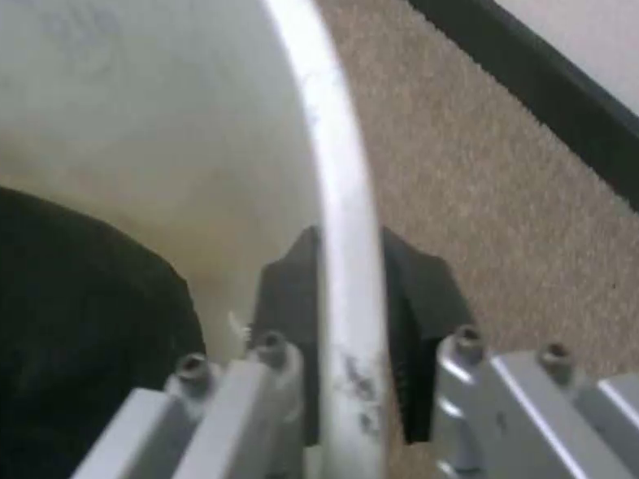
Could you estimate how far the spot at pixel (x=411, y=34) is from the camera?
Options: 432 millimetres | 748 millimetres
432 millimetres
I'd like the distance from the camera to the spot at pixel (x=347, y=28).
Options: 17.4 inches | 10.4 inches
17.4 inches
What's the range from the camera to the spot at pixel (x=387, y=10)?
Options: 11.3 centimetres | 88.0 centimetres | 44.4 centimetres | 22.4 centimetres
44.4 centimetres
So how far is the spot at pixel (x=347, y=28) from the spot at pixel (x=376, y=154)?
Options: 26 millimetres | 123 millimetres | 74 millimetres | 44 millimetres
123 millimetres
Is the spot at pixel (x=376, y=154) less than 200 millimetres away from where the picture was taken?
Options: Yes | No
No
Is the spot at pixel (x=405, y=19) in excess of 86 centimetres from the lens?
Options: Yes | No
No
